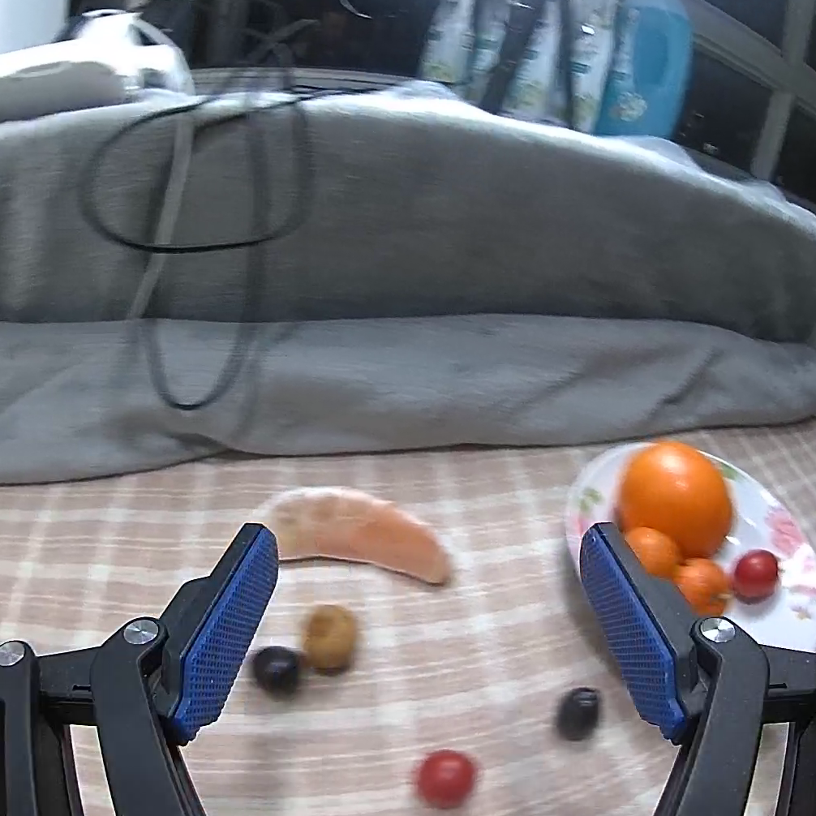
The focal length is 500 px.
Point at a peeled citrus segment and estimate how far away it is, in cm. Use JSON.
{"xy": [358, 541], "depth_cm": 24.6}
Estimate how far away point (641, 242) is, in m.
0.333
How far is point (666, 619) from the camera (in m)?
0.078
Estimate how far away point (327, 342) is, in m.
0.289
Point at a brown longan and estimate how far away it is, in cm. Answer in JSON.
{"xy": [330, 638], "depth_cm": 18.9}
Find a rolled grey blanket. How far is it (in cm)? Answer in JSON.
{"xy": [358, 379], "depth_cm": 28.8}
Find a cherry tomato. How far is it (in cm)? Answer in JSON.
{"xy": [445, 778], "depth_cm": 14.9}
